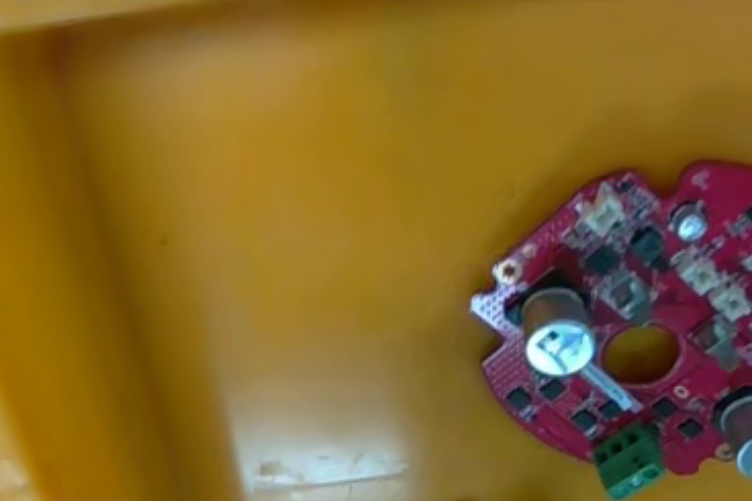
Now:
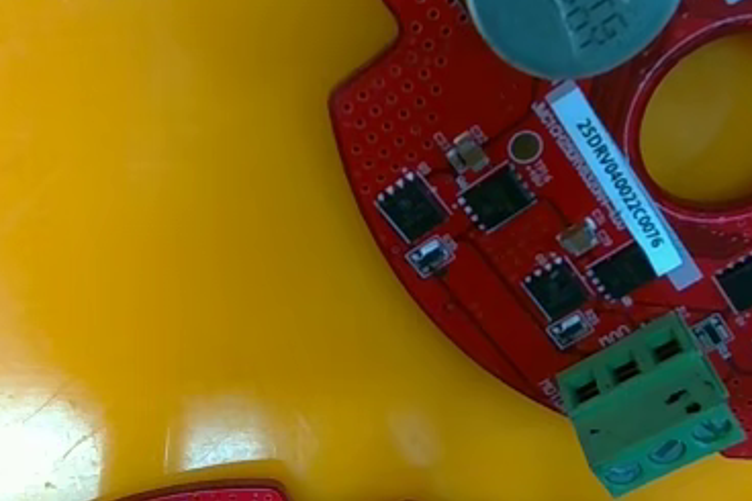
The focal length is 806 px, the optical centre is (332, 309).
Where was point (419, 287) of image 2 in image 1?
[526, 424]
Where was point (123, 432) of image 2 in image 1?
[406, 494]
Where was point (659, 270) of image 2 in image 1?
[624, 408]
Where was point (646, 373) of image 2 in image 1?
[625, 448]
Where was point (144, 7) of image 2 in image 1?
[408, 344]
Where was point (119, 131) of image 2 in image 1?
[400, 385]
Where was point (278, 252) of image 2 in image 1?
[466, 418]
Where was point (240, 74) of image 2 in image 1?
[445, 360]
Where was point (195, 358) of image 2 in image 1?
[435, 461]
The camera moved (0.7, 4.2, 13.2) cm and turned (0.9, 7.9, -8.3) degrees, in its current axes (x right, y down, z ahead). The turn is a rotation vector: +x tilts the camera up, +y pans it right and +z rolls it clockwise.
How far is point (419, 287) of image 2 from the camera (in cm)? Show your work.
In image 1: (526, 424)
Lens distortion: small
Without the rotation = (526, 424) rotated by (-0.9, -7.9, 8.3) degrees = (393, 453)
Shift in y = 453 - 287 = 166 px
Pixels from centre = 453 - 309 = 144 px
Depth = (focal length * move down - pixels from centre * move ahead) / shift = (806 * 4.2 - 144 * 13.2) / 166 = (3385.2 - 1900.8) / 166 = 1484.4 / 166 = 8.9 cm
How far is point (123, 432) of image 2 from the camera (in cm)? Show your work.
In image 1: (406, 494)
Lens distortion: small
Without the rotation = (406, 494) rotated by (-0.9, -7.9, 8.3) degrees = (267, 508)
Shift in x = 267 - 123 = 144 px
Pixels from centre = 267 - 332 = -65 px
Depth = (focal length * move right - pixels from centre * move ahead) / shift = (806 * 0.7 - (-65) * 13.2) / 144 = (564.2 - (-858)) / 144 = 1422.2 / 144 = 9.9 cm
